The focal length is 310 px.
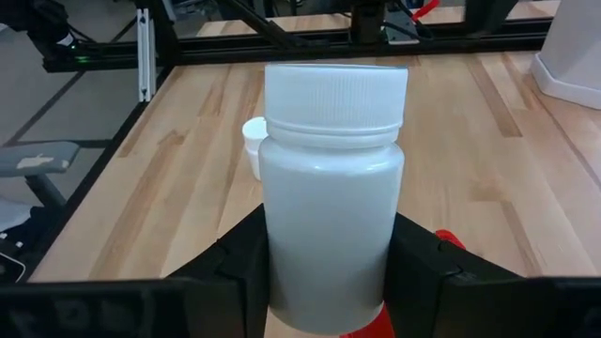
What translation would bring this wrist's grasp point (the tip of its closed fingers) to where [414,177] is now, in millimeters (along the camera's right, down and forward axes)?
(121, -6, 238)

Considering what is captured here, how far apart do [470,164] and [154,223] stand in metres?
0.36

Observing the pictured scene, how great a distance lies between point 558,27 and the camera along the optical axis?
1.250 ft

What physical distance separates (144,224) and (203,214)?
2.65 inches

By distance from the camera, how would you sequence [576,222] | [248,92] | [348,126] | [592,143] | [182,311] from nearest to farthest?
[182,311] → [348,126] → [576,222] → [592,143] → [248,92]

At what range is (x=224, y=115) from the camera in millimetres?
460

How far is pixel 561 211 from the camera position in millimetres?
300

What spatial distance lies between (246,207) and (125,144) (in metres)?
0.23

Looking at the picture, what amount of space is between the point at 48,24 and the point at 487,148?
0.75m

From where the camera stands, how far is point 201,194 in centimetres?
36.2

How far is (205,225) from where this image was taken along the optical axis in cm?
33.3

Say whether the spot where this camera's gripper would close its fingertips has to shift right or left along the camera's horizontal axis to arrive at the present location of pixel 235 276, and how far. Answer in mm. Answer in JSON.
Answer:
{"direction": "left", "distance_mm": 23}

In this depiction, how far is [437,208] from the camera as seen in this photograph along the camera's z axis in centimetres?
31.7

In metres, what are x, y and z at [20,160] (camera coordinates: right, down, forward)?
(-0.734, -0.019, 0.797)

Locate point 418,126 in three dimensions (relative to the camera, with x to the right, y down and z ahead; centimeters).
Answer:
(15.7, -5.4, 40.1)

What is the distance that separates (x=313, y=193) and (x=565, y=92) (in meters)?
0.49

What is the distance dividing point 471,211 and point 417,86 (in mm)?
223

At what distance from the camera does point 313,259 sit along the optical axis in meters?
0.07

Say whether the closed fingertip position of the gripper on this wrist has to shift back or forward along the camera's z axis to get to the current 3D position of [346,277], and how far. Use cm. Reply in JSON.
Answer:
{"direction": "back", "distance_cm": 3.5}

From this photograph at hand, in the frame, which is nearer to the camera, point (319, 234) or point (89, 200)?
point (319, 234)

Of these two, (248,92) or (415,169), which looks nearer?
(415,169)

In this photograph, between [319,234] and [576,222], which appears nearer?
[319,234]

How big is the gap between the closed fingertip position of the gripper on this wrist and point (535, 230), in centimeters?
28.5

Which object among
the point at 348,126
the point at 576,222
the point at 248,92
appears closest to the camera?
the point at 348,126

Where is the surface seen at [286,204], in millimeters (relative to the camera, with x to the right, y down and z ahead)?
(-3, 9, 71)

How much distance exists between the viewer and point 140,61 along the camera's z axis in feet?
1.67

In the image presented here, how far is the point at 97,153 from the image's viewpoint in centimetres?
42.9
